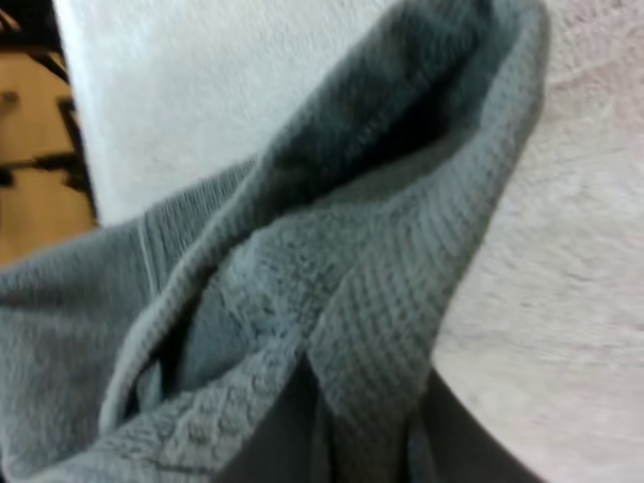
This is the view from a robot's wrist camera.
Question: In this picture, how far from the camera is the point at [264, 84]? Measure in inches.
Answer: 16.0 in.

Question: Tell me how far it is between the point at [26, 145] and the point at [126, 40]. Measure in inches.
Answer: 67.7 in.

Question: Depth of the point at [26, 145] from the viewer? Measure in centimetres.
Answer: 202.8 cm.

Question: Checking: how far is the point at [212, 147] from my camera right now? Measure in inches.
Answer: 18.3 in.

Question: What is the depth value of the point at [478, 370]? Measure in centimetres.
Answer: 32.4 cm.

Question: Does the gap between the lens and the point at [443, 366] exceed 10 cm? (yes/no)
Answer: Yes.

